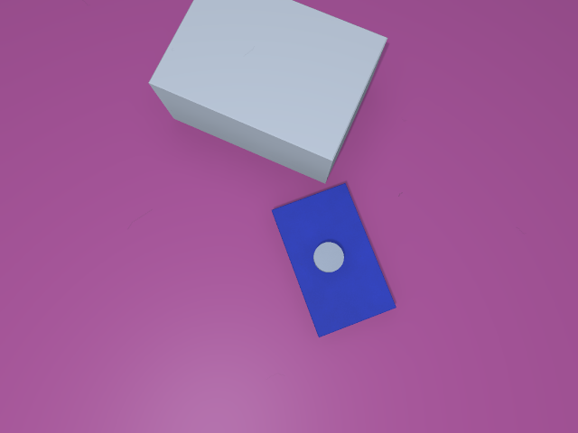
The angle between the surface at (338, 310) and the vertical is 90 deg.
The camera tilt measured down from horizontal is 80 deg.
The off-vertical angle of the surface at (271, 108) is 90 deg.
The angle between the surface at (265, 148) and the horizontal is 90 deg.
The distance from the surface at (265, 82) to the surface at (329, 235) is 4.4 inches.
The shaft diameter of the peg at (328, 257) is 0.8 inches.
